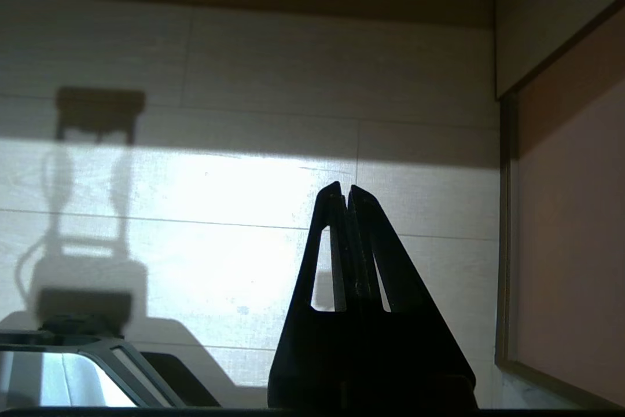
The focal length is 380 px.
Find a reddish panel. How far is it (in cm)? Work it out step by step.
Location: (599, 231)
Edges: (597, 29), (597, 394)
Span in pixels = 394 − 29 = 365 px
True span ≈ 43.3 cm
Distance = focal length × true span / span in pixels = 380 × 43.3 / 365 = 45.1 cm
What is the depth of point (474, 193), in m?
0.644
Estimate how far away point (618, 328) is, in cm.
40.4
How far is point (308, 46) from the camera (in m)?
0.670
